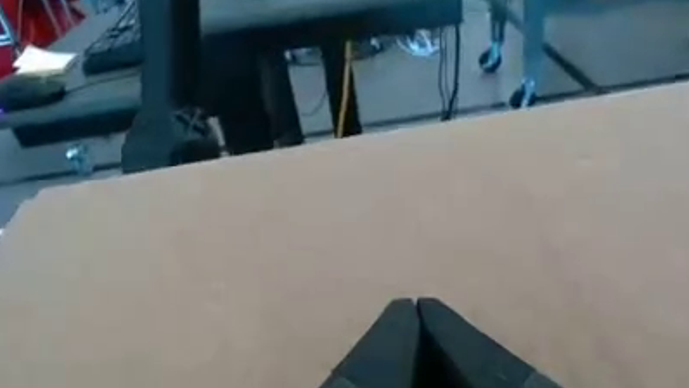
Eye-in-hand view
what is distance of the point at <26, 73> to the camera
83.6 cm
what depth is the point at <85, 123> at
73.2 cm
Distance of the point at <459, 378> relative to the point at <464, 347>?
0.8 cm
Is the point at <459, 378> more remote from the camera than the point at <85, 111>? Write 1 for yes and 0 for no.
0
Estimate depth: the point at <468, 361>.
7.5 cm
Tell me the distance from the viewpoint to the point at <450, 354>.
7.8 cm
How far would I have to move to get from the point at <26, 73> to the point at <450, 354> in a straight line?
91.3 cm
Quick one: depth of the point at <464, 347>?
8.0 cm
